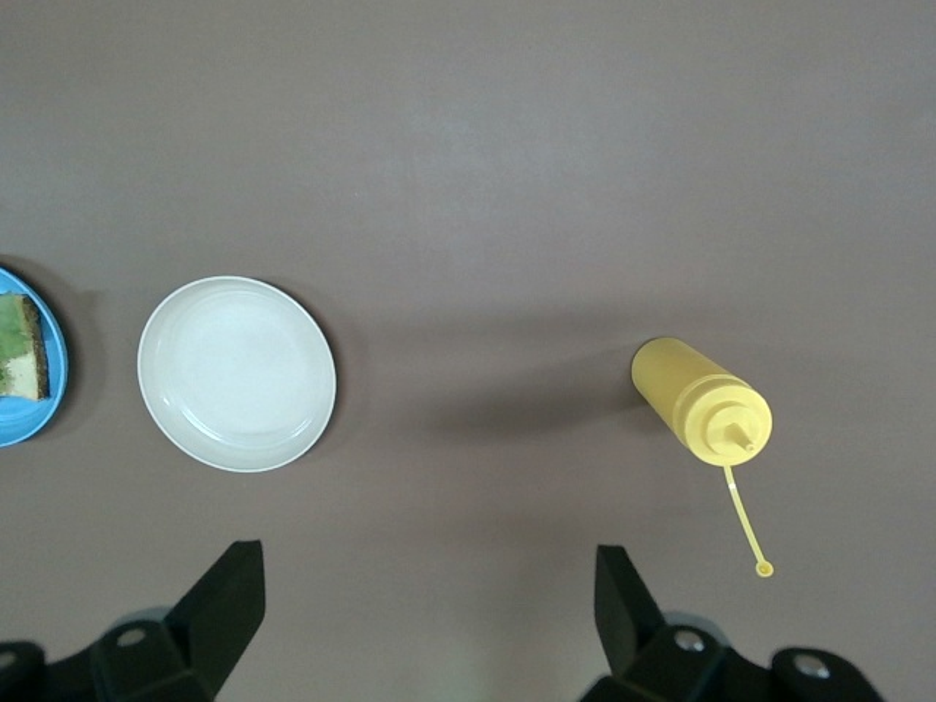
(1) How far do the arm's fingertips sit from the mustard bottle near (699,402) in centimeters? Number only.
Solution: 29.0
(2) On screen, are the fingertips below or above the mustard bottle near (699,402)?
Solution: below
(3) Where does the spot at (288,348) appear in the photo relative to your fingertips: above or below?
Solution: above
